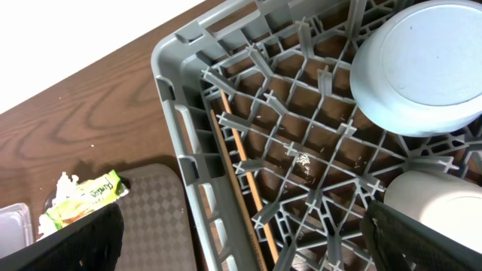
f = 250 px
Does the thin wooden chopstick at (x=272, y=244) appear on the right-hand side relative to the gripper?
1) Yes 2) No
1) Yes
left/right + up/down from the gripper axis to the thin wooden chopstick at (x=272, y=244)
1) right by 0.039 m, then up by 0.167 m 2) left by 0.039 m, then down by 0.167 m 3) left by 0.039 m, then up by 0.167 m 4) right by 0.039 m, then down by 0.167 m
4) right by 0.039 m, then down by 0.167 m
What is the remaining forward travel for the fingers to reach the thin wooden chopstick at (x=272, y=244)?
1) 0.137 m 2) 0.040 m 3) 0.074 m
1) 0.137 m
